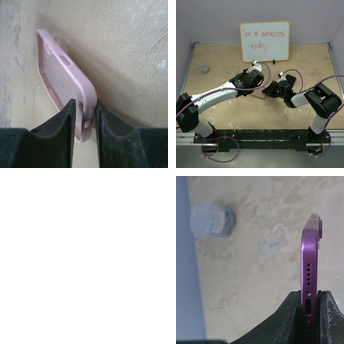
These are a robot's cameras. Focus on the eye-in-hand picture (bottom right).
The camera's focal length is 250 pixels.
3D distance between the spot at x=187, y=224 and the spot at x=252, y=250	240 millimetres.
the spot at x=335, y=324 camera depth	87 millimetres.
camera-to-spot at x=256, y=292 distance	432 millimetres.
camera depth of the spot at x=187, y=224	617 millimetres.
